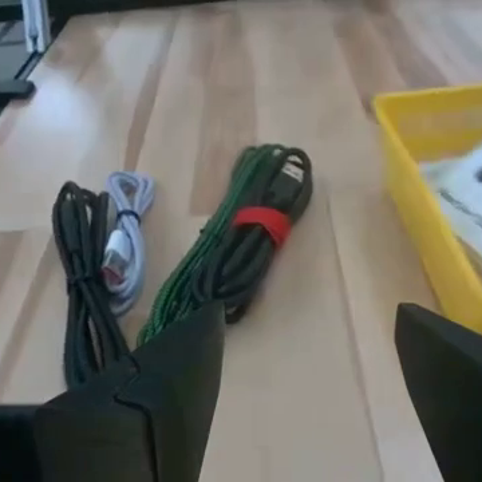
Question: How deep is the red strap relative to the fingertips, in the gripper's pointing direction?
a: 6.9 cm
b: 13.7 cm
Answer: b: 13.7 cm

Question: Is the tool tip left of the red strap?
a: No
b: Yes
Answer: a: No

